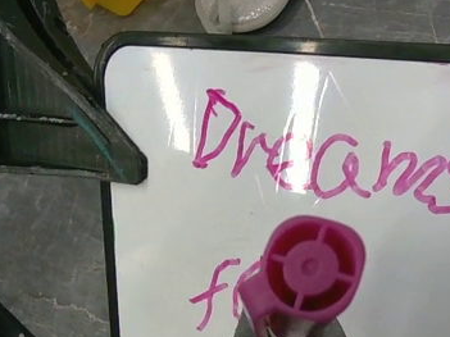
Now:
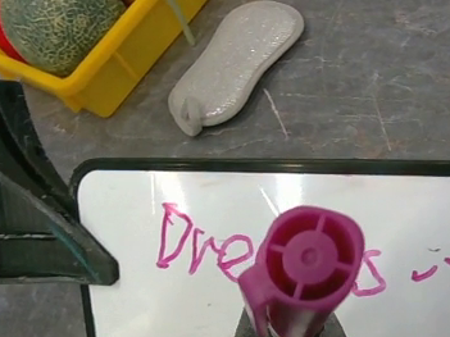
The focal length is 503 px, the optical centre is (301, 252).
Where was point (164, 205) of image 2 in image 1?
[209, 92]
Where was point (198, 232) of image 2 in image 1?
[246, 127]
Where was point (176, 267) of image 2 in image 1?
[216, 167]
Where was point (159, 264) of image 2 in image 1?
[196, 163]
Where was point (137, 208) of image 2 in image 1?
[175, 94]
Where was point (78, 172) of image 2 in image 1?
[107, 47]
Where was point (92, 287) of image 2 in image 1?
[115, 186]
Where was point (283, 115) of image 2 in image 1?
[325, 27]
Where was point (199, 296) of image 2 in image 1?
[240, 203]
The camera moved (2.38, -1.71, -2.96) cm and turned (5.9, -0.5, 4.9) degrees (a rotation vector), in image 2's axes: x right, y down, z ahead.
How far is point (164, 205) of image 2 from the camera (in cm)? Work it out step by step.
Match in image 1: (209, 92)
Lens distortion: small
With the camera's turn undone = (209, 92) rotated by (-5.9, 0.5, -4.9) degrees = (205, 155)
Parallax in y = 155 - 205 = -50 px
Pixels from centre = 155 - 252 = -97 px
Depth = (focal length × move down - pixels from centre × move ahead) / parallax = (503 × (-1.71) - (-97) × (-2.96)) / (-50) = (-860.13 - 287.12) / (-50) = -1147.25 / (-50) = 22.9 cm
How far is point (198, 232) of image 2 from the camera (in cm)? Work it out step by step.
Match in image 1: (246, 127)
Lens distortion: small
With the camera's turn undone = (246, 127) rotated by (-5.9, 0.5, -4.9) degrees = (243, 186)
Parallax in y = 186 - 232 = -46 px
Pixels from centre = 186 - 252 = -66 px
Depth = (focal length × move down - pixels from centre × move ahead) / parallax = (503 × (-1.71) - (-66) × (-2.96)) / (-46) = (-860.13 - 195.36) / (-46) = -1055.49 / (-46) = 22.9 cm
